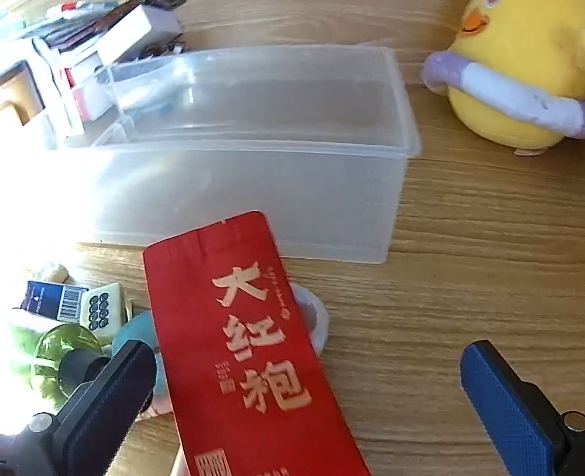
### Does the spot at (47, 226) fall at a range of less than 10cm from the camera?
no

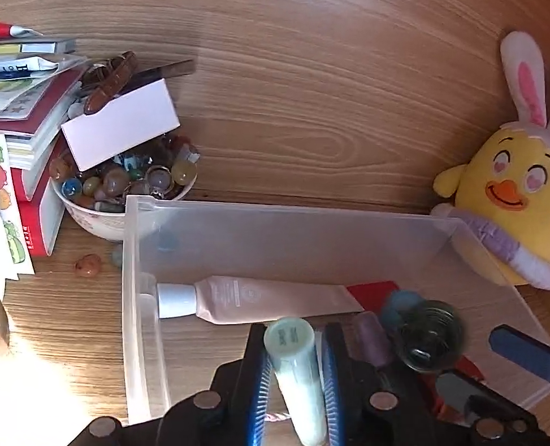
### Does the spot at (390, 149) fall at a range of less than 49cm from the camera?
yes

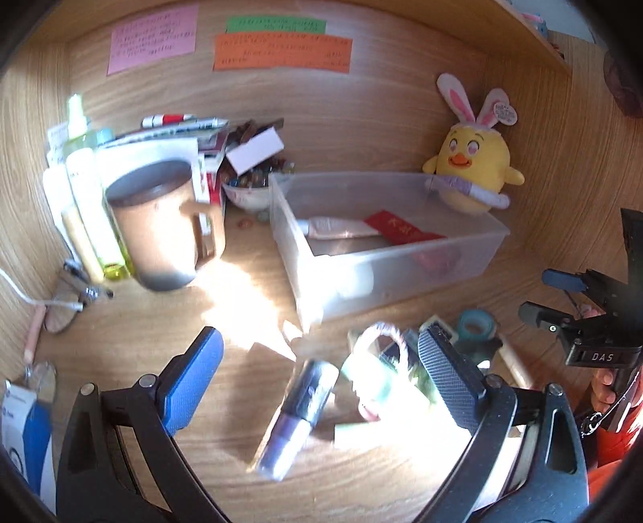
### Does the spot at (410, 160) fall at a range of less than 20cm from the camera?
no

